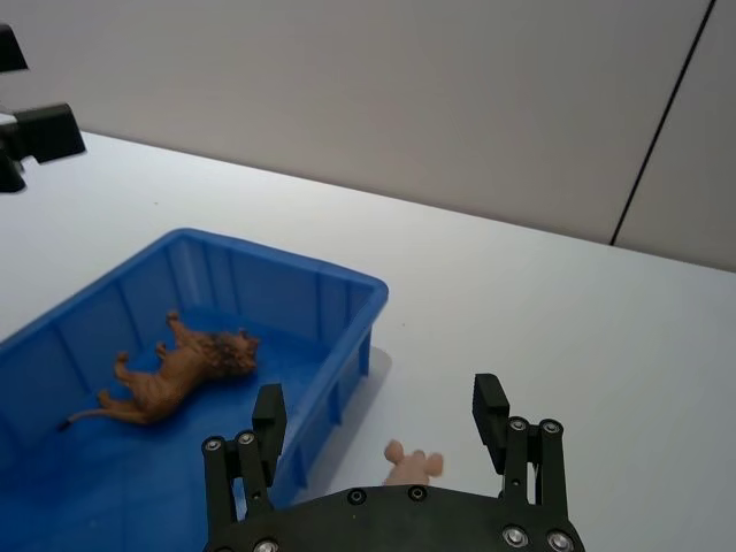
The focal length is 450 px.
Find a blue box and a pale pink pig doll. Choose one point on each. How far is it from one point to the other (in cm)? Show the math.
Blue box: pixel (285, 258), depth ~ 32.4 cm
Pale pink pig doll: pixel (413, 465), depth ~ 23.2 cm
Offset across the image ~ 13.7 cm
Depth offset = 32.4 - 23.2 = 9.2 cm
Distance = sqrt(offset across the image**2 + depth offset**2) = sqrt(13.7**2 + 9.2**2) = 16.5 cm
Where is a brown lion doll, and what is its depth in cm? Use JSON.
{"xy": [174, 373], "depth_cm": 28.9}
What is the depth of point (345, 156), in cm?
56.4
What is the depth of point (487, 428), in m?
0.158
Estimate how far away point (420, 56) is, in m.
0.472
